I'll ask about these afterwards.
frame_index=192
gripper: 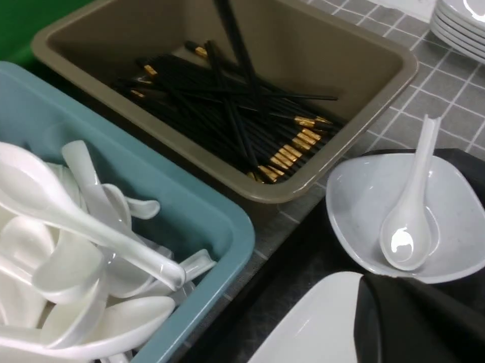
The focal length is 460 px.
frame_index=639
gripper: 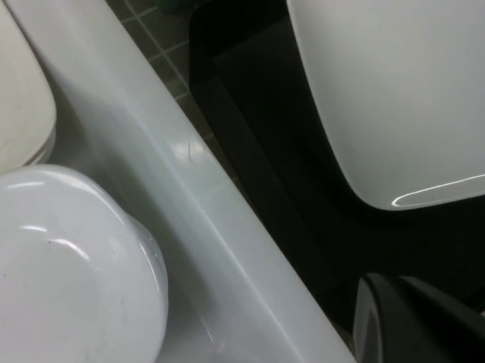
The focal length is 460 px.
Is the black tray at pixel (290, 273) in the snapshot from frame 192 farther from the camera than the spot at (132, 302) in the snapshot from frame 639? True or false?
True

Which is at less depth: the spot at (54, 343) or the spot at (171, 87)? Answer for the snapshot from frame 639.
The spot at (54, 343)

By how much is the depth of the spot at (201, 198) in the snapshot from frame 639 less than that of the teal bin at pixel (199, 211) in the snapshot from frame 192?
13.5 cm

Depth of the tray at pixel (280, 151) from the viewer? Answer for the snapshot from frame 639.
34.4 cm

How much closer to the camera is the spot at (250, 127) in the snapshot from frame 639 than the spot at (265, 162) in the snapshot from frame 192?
8.8 cm

